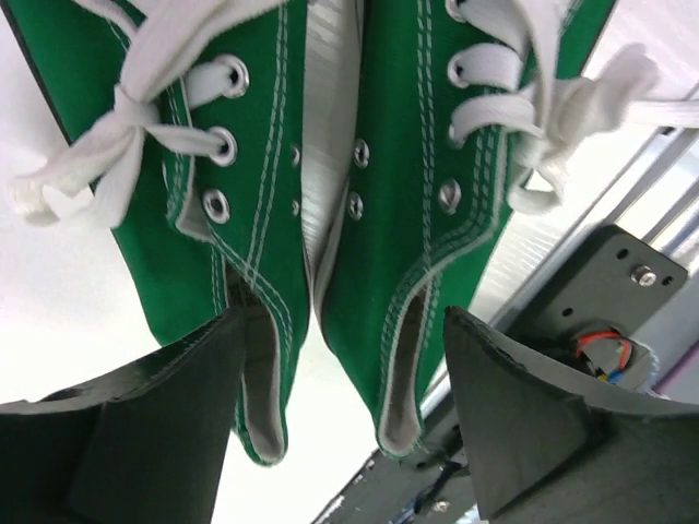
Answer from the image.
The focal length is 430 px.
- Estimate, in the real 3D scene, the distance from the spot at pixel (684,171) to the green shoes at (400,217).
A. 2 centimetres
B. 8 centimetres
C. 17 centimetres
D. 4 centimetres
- C
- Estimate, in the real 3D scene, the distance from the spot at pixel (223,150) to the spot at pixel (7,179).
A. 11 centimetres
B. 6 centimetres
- A
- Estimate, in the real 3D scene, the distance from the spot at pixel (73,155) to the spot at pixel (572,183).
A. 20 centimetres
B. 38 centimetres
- A
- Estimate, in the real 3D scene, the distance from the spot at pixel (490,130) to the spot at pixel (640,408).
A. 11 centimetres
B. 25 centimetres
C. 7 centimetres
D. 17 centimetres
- C
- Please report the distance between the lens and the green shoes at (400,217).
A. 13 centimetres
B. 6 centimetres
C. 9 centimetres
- A
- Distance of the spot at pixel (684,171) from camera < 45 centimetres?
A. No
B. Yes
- B
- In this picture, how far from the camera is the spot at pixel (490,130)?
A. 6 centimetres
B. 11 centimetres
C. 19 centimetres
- B
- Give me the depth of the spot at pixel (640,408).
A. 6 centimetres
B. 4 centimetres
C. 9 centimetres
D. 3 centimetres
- A
